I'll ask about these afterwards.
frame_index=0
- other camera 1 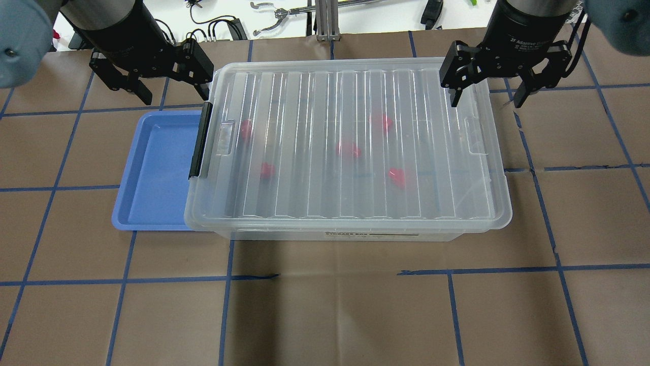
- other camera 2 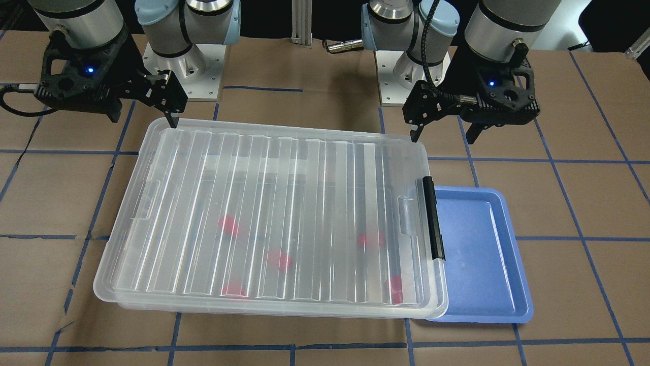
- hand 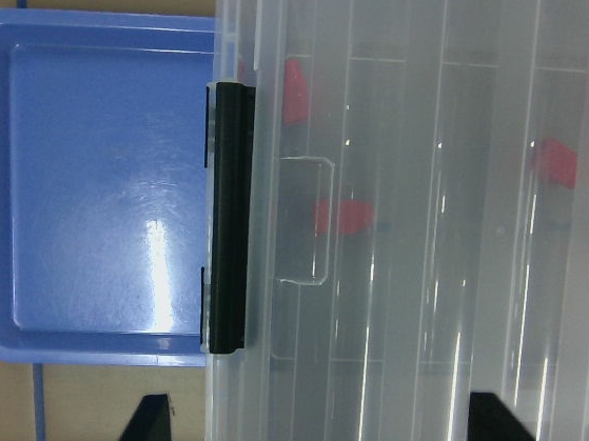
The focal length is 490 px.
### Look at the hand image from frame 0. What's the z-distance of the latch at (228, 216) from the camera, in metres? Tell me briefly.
Its depth is about 0.316 metres.

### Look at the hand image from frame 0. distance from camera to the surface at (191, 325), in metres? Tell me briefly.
The camera is 0.497 metres from the surface at (191, 325).

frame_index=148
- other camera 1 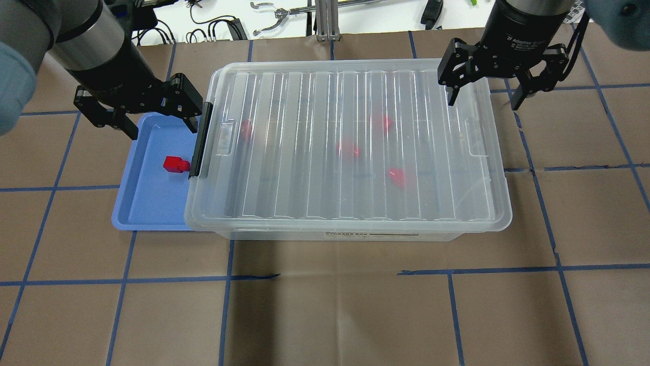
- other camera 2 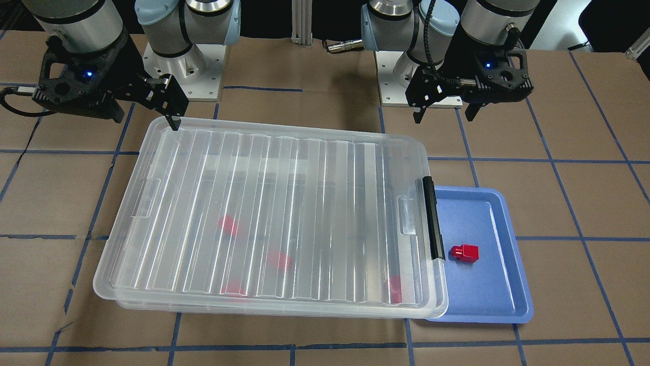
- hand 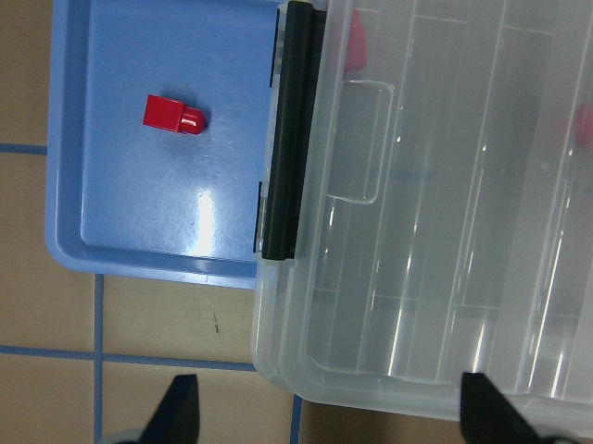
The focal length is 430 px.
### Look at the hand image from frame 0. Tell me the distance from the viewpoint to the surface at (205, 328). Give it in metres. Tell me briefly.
About 0.327 metres from the camera.

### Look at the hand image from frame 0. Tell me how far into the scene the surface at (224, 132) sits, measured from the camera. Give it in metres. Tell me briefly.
Looks like 0.314 metres.

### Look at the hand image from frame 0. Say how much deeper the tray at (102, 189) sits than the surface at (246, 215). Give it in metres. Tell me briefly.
by 0.160 metres

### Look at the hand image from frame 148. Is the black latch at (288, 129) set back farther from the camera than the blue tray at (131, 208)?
No.

